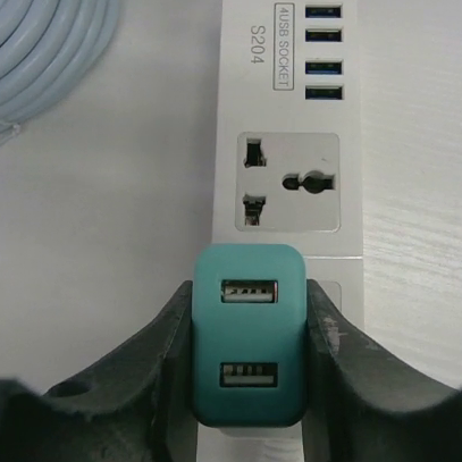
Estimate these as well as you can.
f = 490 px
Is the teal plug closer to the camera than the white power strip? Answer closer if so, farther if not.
Closer
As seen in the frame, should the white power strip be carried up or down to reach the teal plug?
Down
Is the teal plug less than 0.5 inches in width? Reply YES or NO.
NO
